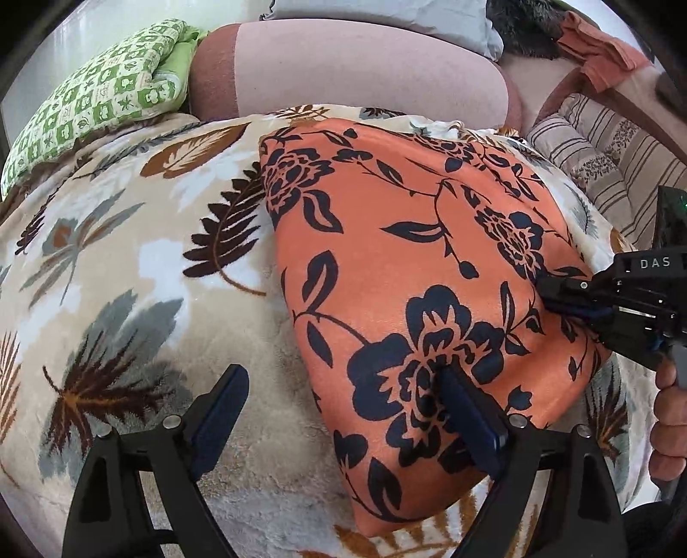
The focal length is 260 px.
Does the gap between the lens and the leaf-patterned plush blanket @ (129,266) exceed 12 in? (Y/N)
N.
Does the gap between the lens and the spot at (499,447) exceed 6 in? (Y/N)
N.
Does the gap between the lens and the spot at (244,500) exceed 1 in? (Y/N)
Y.
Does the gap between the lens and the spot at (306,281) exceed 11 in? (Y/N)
N.
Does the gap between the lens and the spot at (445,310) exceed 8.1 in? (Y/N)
N.
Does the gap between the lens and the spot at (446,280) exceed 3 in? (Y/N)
Y.
